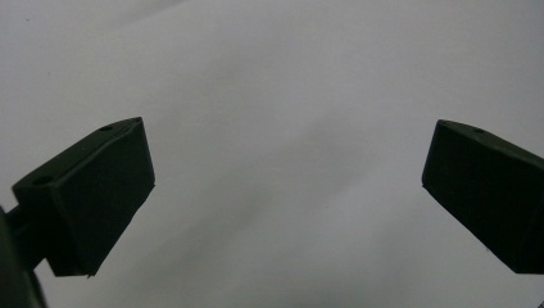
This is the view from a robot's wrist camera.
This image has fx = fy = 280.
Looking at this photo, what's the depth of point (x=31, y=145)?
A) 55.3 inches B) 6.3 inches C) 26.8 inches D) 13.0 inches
B

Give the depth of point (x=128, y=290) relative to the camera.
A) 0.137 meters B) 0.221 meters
A

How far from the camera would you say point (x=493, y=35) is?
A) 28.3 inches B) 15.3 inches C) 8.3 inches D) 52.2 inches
C

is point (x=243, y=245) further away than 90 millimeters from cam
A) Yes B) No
A

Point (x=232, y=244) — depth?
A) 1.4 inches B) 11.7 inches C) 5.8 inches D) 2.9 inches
C

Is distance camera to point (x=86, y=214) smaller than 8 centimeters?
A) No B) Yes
B

